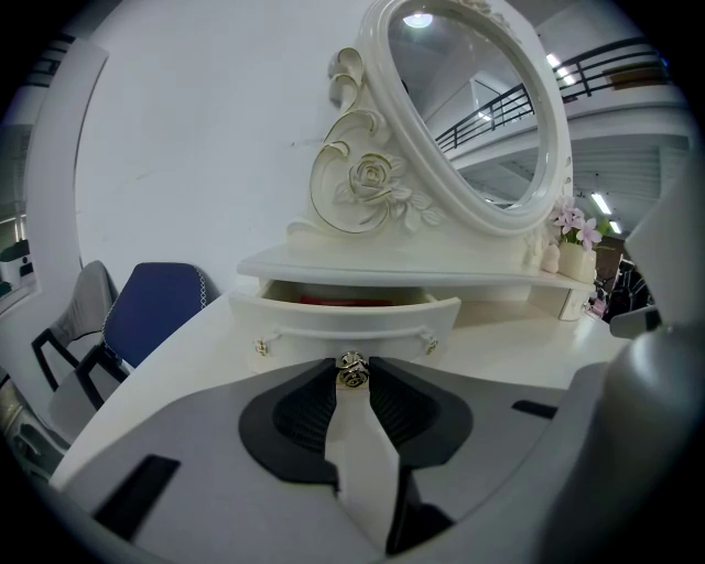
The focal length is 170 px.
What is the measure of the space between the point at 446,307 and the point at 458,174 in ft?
0.732

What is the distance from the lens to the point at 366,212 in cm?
22.5

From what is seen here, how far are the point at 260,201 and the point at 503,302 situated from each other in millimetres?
519

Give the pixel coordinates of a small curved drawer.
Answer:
(347, 314)

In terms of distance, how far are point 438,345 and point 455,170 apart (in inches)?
9.76

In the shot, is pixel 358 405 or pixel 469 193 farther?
pixel 469 193

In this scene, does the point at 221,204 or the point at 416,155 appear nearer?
the point at 416,155

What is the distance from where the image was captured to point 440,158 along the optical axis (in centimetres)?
19.1

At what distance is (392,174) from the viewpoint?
0.691 feet

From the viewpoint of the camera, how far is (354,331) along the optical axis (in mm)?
102

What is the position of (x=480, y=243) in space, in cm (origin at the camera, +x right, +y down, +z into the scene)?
(24.0, -6.5, 25.7)

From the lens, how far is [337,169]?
0.672 ft

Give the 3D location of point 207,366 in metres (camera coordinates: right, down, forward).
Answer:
(-0.138, 0.084, 0.121)

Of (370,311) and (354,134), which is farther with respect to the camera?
(354,134)

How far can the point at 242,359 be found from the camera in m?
0.140

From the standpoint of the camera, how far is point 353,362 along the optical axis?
10.1 cm

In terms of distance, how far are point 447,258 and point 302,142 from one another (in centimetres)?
30.8

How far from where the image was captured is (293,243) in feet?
0.781
